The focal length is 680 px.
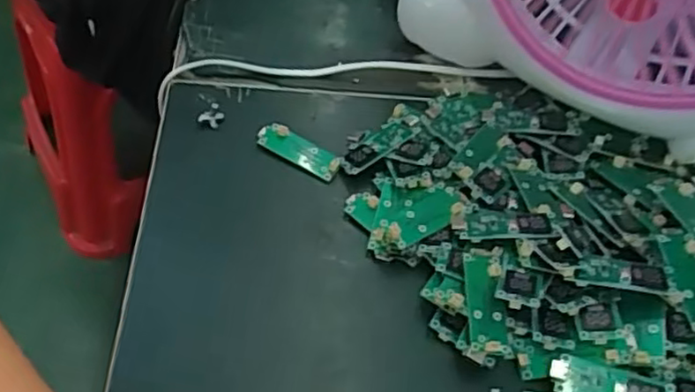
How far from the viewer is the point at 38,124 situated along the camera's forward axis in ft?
3.694

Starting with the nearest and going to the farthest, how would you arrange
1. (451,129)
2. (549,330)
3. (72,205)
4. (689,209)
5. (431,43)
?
(549,330) < (689,209) < (451,129) < (431,43) < (72,205)

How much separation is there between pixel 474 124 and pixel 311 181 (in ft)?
0.332

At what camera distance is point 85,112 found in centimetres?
101.2

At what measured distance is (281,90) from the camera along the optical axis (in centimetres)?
42.4

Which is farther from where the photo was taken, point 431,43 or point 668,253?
point 431,43

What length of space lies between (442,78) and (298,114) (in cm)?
9.6

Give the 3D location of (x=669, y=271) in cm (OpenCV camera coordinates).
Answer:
(14.6, 3.5, 32.9)

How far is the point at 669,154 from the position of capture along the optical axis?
40.0cm

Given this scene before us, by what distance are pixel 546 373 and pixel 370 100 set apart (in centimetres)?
19.0

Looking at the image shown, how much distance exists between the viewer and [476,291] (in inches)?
12.77

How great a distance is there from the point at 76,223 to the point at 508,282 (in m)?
1.001

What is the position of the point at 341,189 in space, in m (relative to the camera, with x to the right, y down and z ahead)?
(-0.004, -0.004, 0.377)

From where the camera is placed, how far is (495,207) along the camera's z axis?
0.365 m

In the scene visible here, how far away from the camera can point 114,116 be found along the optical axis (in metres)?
0.993

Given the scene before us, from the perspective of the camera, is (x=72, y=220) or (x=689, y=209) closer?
(x=689, y=209)

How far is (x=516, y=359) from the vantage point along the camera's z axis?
12.78 inches

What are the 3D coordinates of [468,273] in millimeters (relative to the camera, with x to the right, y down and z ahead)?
(57, 37, 329)

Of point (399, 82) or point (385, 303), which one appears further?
point (399, 82)

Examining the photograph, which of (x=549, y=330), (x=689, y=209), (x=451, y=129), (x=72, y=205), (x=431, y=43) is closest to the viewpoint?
(x=549, y=330)

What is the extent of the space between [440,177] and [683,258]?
11.9 centimetres

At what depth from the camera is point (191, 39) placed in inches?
17.29

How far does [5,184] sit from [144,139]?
0.513m
